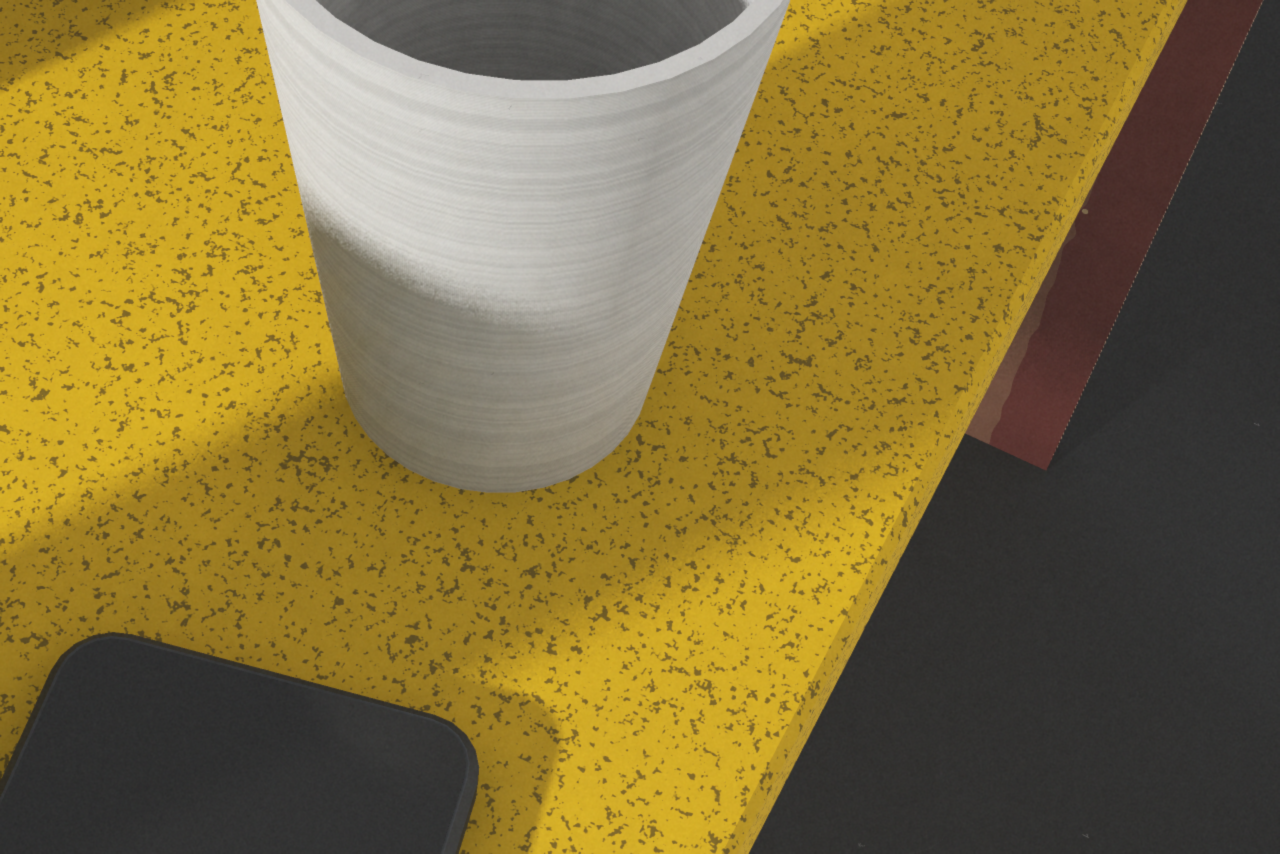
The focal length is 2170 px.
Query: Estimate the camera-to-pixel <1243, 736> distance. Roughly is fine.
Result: 120 centimeters
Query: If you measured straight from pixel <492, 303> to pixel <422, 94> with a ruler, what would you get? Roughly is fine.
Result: 5 centimeters
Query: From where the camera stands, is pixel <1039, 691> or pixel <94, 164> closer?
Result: pixel <94, 164>
